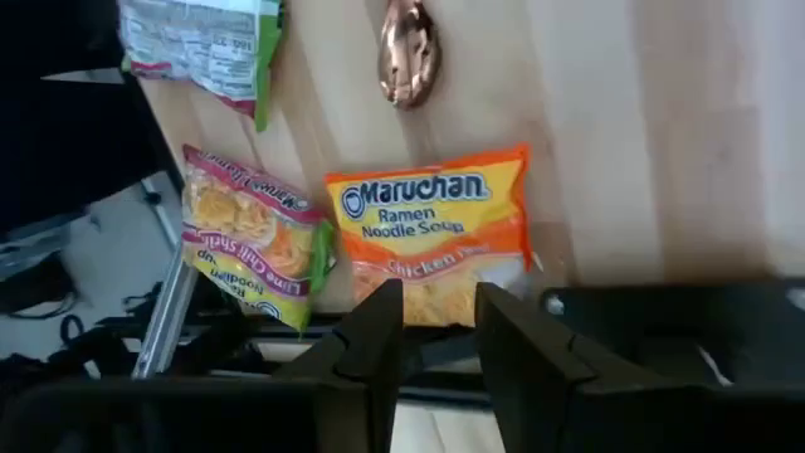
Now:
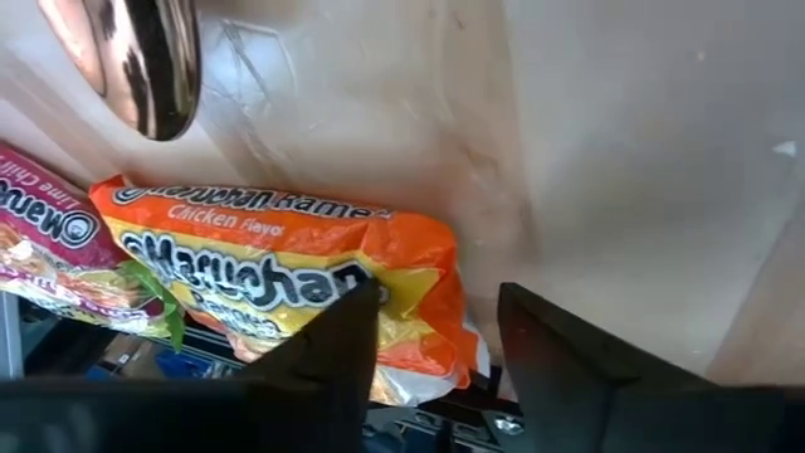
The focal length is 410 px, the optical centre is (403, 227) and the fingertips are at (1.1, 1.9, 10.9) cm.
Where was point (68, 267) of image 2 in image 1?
[291, 222]
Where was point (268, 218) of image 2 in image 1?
[433, 165]
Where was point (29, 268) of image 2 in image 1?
[257, 234]
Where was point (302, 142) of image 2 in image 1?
[452, 131]
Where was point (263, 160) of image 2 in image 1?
[429, 146]
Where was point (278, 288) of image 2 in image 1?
[438, 187]
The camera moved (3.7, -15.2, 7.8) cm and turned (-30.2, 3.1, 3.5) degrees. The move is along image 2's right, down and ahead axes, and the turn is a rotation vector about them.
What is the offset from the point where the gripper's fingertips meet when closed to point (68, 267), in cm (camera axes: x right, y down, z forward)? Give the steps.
Match in image 1: (291, 222)
Lens distortion: small
Without the rotation = (291, 222) rotated by (30.2, -3.1, -3.5) degrees = (238, -11)
Disparity in y = -11 - 267 = -278 px
Pixels from centre = -11 - 227 = -238 px
Depth = (focal length · move down - pixels from centre · move ahead) / disparity = (410 · (-15.2) - (-238) · 7.8) / (-278) = (-6232 - (-1856.4)) / (-278) = -4375.6 / (-278) = 15.7 cm
Right of the camera ≈ -13.0 cm
Down from the camera ≈ 1.5 cm
Offset = (right, down, depth) - fingertips = (-13.0, 1.5, 15.7) - (1.1, 1.9, 10.9) = (-14.1, -0.4, 4.8) cm
Between the fingers? no
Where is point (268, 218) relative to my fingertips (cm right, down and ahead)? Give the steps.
Match in image 1: (433, 165)
Lens distortion: small
Without the rotation = (433, 165) rotated by (30.2, -3.1, -3.5) degrees = (402, -104)
Disparity in y = -104 - 218 = -322 px
Pixels from centre = -104 - 227 = -331 px
Depth = (focal length · move down - pixels from centre · move ahead) / disparity = (410 · (-15.2) - (-331) · 7.8) / (-322) = (-6232 - (-2581.8)) / (-322) = -3650.2 / (-322) = 11.3 cm
Right of the camera = (x - centre x) · depth / focal length = (268 - 403) · 11.3 / 410 = -3.7 cm
Down from the camera = (y - centre y) · depth / focal length = (218 - 227) · 11.3 / 410 = -0.2 cm
Offset = (right, down, depth) - fingertips = (-3.7, -0.2, 11.3) - (1.1, 1.9, 10.9) = (-4.8, -2.1, 0.4) cm
Between the fingers? no
